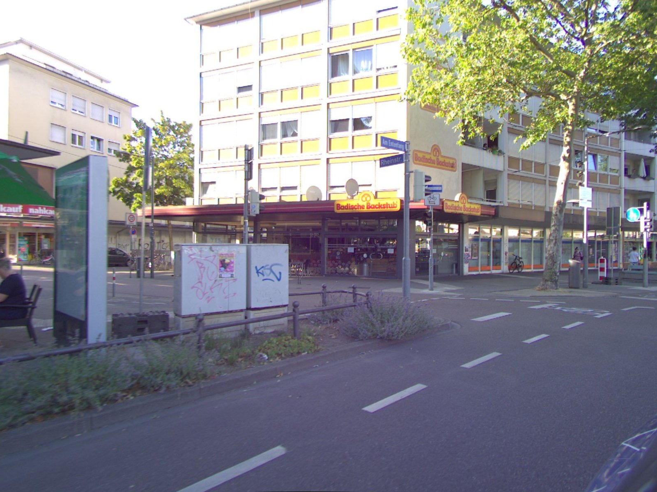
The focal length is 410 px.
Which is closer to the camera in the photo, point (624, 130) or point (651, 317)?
point (651, 317)

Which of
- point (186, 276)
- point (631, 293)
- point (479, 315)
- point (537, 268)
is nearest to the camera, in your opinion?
point (186, 276)

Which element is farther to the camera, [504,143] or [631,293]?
[504,143]

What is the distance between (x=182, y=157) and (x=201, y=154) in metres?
4.22

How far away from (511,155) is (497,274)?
8231 millimetres

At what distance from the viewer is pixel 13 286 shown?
18.1ft

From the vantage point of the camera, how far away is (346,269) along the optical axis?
23.0 meters

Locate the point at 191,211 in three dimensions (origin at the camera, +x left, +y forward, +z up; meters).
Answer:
(7.31, 21.45, 1.77)

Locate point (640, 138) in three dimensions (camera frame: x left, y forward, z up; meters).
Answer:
(-24.79, 33.74, 8.27)

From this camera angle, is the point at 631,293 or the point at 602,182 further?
the point at 602,182

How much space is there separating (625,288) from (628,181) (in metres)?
21.9

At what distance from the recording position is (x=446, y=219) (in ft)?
71.8

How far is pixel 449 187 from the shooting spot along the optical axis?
2199 cm

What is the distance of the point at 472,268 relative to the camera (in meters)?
23.5

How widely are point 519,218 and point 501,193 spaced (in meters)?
2.84

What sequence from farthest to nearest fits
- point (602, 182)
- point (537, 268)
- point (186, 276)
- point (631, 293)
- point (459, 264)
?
point (602, 182), point (537, 268), point (459, 264), point (631, 293), point (186, 276)

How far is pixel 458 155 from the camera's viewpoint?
22423mm

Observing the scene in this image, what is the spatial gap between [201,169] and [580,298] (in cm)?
1986

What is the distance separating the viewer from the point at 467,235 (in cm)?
2306

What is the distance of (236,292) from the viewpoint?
6.75 meters

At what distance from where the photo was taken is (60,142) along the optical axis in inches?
1351

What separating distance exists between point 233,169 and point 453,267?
13640mm

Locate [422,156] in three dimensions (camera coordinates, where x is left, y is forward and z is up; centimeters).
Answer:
(-464, 2050, 428)
